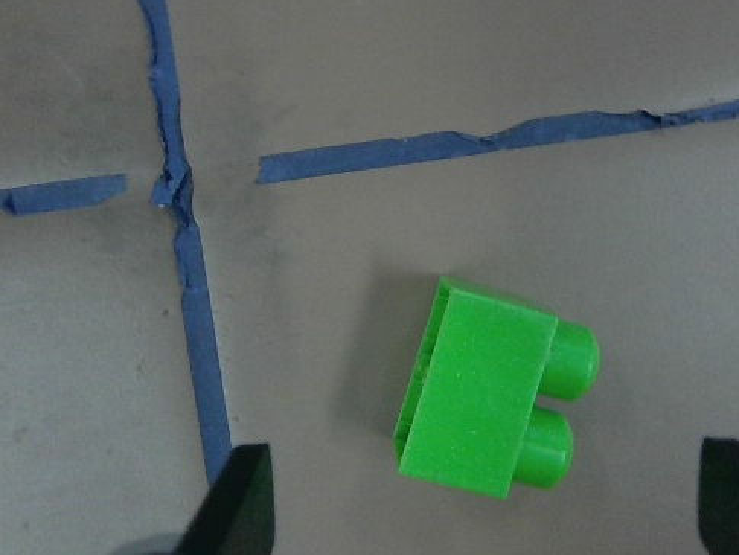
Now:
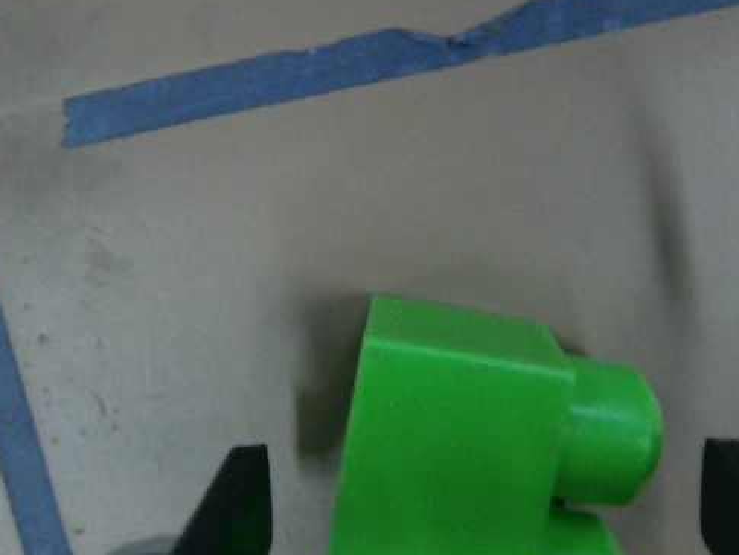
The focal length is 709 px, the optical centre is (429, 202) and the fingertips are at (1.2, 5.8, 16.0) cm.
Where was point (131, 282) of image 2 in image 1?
[287, 264]
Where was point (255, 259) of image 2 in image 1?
[361, 255]
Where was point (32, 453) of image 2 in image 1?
[214, 367]
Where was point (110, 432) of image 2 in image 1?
[263, 355]
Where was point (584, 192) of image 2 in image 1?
[552, 228]
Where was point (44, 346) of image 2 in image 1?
[229, 301]
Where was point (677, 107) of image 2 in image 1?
[604, 185]
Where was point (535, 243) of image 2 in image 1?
[522, 255]
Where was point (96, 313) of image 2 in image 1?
[264, 282]
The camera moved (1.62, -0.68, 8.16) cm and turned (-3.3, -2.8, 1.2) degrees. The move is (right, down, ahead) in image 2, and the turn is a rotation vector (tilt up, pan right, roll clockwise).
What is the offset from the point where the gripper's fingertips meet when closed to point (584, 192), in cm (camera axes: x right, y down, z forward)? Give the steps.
Same point in image 1: (552, 228)
Lens distortion: small
Corrected for the turn = (552, 228) rotated by (3.3, 2.8, -1.2) degrees = (588, 184)
Shift in y = 184 - 192 = -8 px, too small to triangulate
Depth ≈ 15.1 cm
Right of the camera = (x - centre x) · depth / focal length = (584 - 429) · 15.1 / 709 = 3.3 cm
Down from the camera = (y - centre y) · depth / focal length = (192 - 202) · 15.1 / 709 = -0.2 cm
Offset = (right, down, depth) - fingertips = (3.3, -0.2, 15.1) - (1.2, 5.8, 16.0) = (2.1, -6.0, -0.9) cm
Would the fingertips close on that exact spot? no
